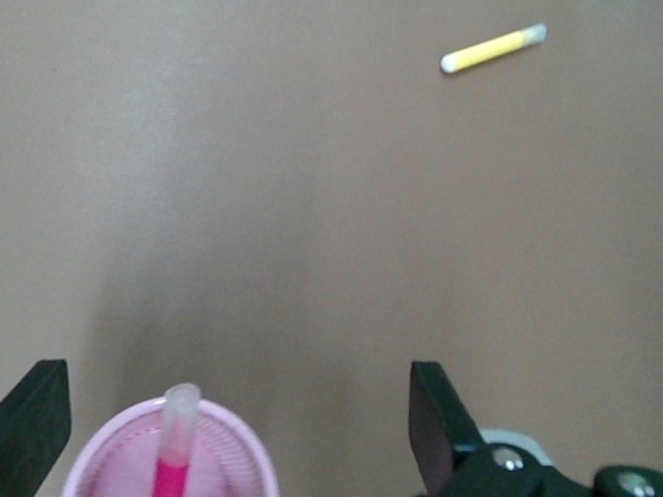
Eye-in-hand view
**Question:** In gripper-forward terms, how far away is the cup located at [244, 484] from the tips? Tell me briefly.
**Answer:** Around 0.117 meters to go.

**Question:** Does the robot need to move its hand up or down, as its camera sees things, to point at the cup located at [244, 484]? Answer in a sentence.
**Answer:** Shift down, then it points at the cup located at [244, 484].

